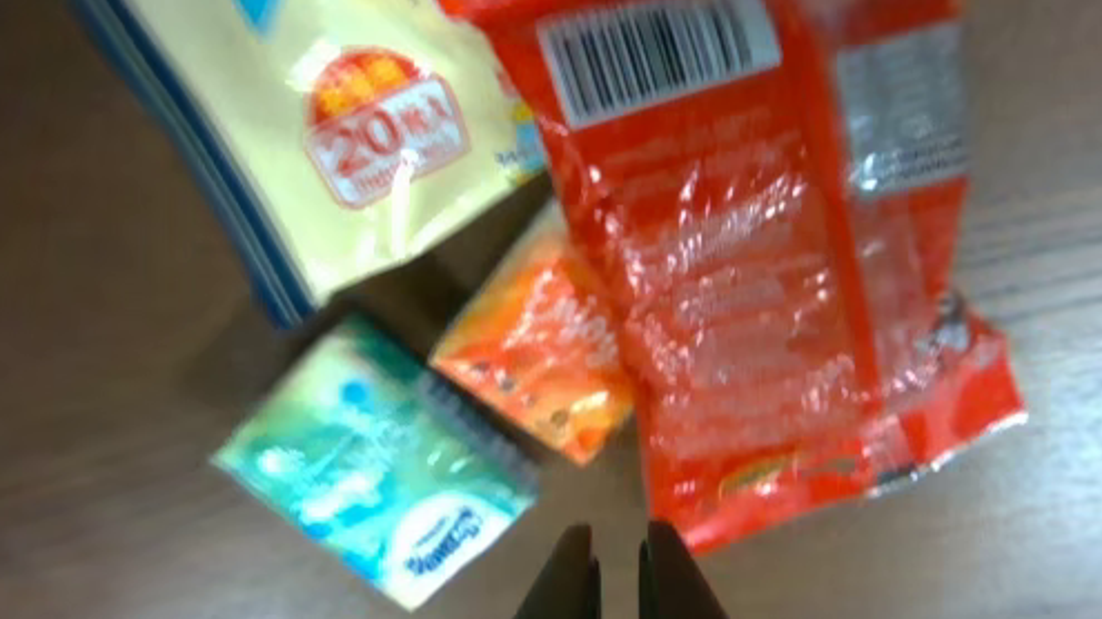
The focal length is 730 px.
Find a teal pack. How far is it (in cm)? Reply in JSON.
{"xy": [363, 450], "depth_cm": 19.7}
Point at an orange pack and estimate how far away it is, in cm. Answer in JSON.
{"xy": [526, 348], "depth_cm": 18.8}
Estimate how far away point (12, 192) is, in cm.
20.3
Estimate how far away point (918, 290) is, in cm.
16.2
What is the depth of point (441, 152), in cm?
18.1
